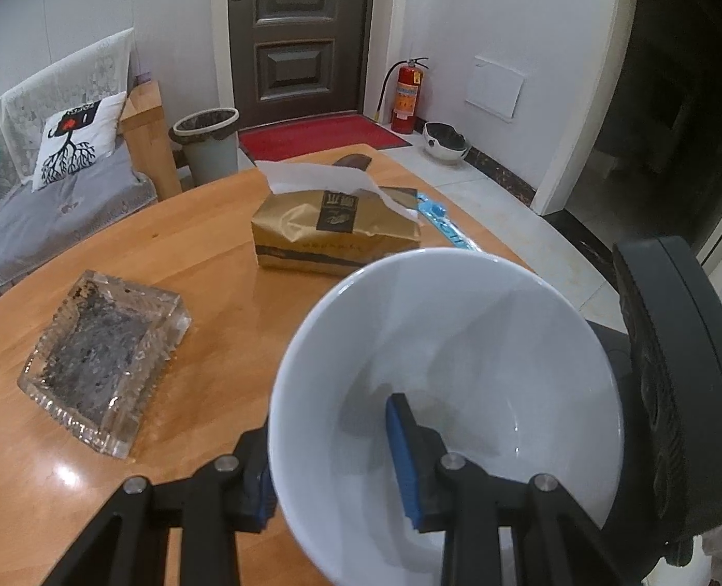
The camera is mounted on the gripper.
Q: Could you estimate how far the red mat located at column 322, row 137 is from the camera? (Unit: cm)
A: Roughly 162.7 cm.
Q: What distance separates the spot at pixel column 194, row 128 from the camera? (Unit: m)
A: Its depth is about 1.118 m.
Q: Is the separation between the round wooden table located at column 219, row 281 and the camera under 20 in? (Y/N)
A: Y
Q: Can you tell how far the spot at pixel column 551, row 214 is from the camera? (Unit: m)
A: The depth is 1.406 m.
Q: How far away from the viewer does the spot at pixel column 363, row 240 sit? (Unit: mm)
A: Estimated at 282 mm.
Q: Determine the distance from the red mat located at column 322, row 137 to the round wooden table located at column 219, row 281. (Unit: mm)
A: My estimate is 1578 mm.
